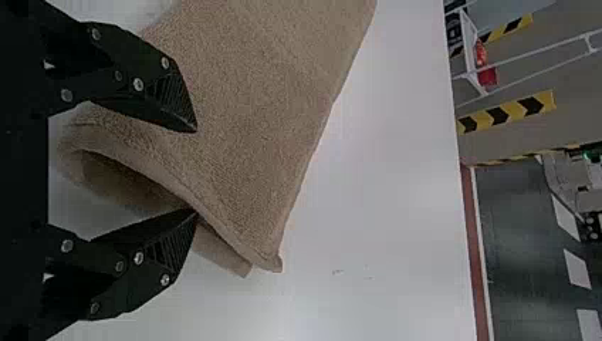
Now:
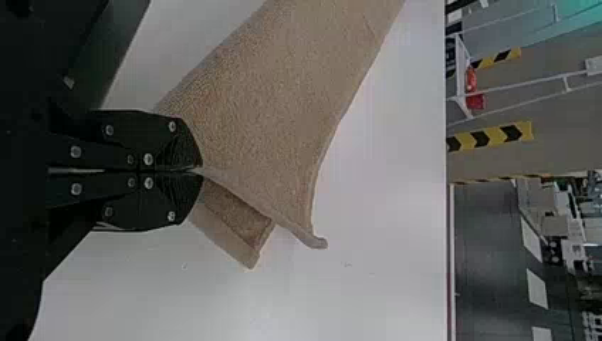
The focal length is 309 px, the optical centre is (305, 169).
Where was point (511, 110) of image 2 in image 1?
[529, 80]
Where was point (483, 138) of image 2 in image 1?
[500, 115]
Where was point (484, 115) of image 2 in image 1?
[500, 90]
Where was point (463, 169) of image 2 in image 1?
[483, 150]
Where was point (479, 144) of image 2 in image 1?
[496, 121]
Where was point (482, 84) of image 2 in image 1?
[492, 58]
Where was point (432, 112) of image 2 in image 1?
[434, 84]
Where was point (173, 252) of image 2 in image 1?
hidden
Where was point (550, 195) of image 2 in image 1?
[581, 168]
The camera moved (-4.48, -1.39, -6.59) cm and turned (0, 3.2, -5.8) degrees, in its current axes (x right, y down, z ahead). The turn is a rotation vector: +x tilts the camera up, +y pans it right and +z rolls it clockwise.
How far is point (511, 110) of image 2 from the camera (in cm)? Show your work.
Same point in image 1: (529, 80)
Lens distortion: small
With the camera's turn undone = (529, 80) rotated by (0, -3.2, 5.8) degrees = (511, 105)
Disparity in y = 105 − 110 = -5 px, too small to triangulate
Depth by eye ≈ 212.4 cm
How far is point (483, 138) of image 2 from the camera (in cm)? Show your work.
Same point in image 1: (500, 115)
Lens distortion: small
With the camera's turn undone = (500, 115) rotated by (0, -3.2, 5.8) degrees = (481, 135)
Disparity in y = 135 − 138 = -3 px, too small to triangulate
Depth by eye ≈ 218.3 cm
